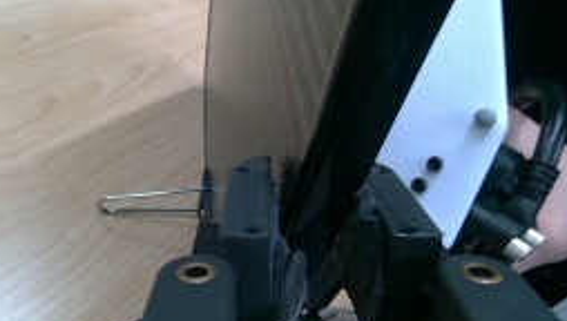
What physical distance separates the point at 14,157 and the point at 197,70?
0.19 metres

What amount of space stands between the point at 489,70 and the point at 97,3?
40.4 cm

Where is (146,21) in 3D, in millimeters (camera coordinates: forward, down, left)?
(460, -131, 130)

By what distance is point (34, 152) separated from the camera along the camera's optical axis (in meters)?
0.31

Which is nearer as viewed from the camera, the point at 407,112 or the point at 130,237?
the point at 407,112

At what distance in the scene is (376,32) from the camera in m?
0.07

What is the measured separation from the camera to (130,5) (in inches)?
18.33

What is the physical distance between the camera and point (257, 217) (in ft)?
0.28

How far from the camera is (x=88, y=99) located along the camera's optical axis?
364 mm

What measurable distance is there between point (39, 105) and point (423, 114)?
0.30 metres

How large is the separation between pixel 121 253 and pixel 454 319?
26.5 centimetres

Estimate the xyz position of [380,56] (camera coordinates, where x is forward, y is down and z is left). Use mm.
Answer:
(71, -15, -14)

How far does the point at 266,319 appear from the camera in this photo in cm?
7.8

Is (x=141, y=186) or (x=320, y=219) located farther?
(x=141, y=186)

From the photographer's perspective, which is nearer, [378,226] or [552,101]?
[378,226]

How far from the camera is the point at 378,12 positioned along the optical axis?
0.221ft

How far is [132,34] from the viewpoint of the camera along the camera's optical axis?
0.44 meters

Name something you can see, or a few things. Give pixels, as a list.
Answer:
- wire stand [155,197]
